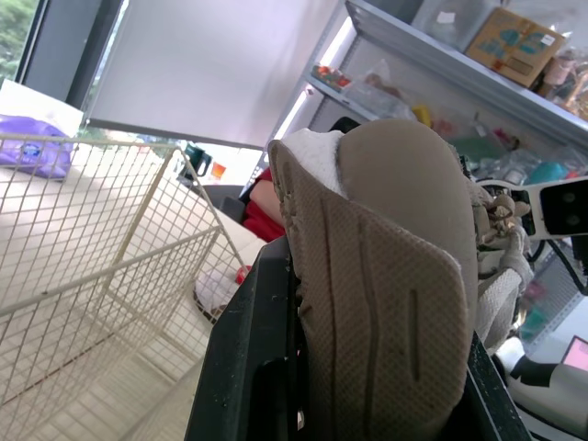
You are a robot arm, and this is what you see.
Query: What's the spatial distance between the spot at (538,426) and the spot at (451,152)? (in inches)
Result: Estimated: 16.9 in.
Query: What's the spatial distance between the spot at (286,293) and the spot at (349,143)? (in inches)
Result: Estimated: 1.3 in.
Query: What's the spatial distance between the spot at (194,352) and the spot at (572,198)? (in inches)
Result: Estimated: 15.8 in.
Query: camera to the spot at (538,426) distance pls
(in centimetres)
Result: About 36.8 cm.
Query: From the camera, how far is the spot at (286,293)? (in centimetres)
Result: The spot at (286,293) sits about 6.8 cm away.
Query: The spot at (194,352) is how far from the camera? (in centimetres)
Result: 42.7 cm or so.
